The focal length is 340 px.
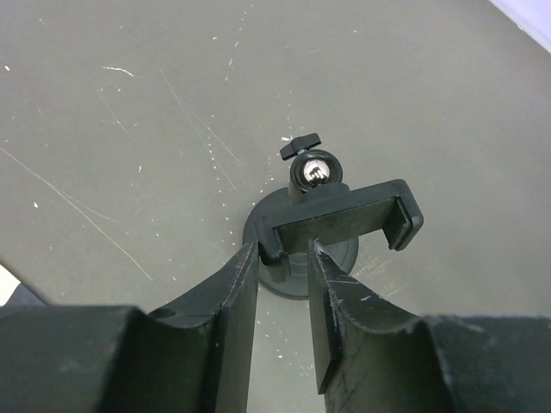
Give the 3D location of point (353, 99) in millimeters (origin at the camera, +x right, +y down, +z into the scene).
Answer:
(84, -124, 386)

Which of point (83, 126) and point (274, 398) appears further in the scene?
point (83, 126)

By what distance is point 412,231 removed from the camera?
0.147 meters

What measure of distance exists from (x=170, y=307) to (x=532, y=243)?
0.381 meters

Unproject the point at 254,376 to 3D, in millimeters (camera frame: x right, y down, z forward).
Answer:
(-23, 153, 302)

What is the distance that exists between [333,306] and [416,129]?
343 millimetres

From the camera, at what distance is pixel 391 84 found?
0.391 meters

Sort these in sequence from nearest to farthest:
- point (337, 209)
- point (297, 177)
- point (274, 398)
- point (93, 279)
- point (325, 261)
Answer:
point (325, 261) < point (337, 209) < point (297, 177) < point (274, 398) < point (93, 279)

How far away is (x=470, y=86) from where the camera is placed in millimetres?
390

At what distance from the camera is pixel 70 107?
0.385 meters

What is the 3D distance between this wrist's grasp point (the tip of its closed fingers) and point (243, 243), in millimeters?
190

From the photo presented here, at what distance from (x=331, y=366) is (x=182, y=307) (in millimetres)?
36

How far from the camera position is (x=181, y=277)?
0.328m

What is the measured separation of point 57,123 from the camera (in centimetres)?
37.9

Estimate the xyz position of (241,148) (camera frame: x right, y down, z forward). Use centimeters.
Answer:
(-4.2, -6.4, 36.8)

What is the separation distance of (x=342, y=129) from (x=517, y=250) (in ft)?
0.714

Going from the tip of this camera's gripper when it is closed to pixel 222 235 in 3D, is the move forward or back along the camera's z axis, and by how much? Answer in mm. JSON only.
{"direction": "forward", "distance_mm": 191}

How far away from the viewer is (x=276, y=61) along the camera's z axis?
1.318 feet

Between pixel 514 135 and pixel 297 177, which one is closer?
pixel 297 177

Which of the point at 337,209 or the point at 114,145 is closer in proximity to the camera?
the point at 337,209

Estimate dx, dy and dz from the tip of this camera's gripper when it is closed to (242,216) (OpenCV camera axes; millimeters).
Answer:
(-39, -10, 196)

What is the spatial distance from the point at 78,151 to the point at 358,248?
31.9cm

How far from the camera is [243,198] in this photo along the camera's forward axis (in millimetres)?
351

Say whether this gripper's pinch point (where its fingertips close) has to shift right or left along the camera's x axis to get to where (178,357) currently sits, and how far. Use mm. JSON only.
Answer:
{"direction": "left", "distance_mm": 16}

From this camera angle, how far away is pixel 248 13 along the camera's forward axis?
1.391ft

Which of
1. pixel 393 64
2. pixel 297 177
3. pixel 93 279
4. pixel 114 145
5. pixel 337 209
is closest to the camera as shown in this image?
pixel 337 209
